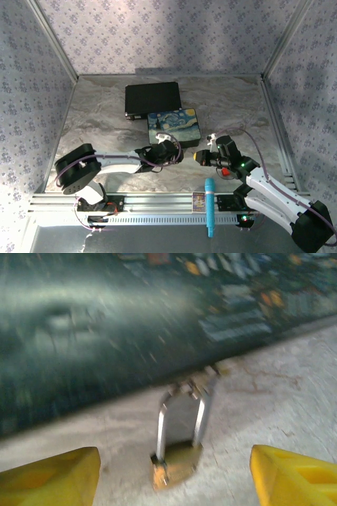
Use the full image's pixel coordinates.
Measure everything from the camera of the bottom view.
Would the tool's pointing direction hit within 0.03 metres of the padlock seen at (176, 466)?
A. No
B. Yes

B.

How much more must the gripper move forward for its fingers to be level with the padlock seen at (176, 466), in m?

0.010 metres

